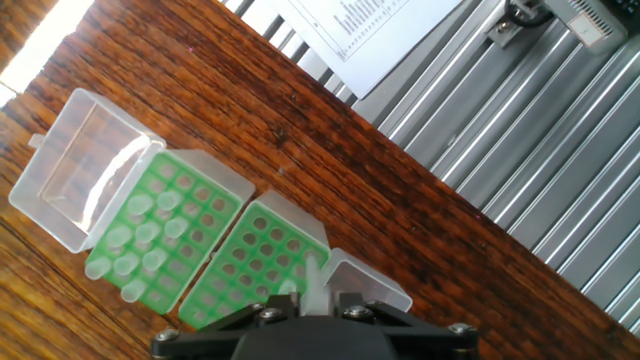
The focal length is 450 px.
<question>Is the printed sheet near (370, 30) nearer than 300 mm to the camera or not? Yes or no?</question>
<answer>no</answer>
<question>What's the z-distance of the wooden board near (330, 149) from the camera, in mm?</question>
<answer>526</answer>
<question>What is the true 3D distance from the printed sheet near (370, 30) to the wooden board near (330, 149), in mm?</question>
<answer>142</answer>
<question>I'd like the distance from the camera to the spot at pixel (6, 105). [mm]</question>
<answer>516</answer>
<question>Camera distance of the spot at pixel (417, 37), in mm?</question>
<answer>515</answer>
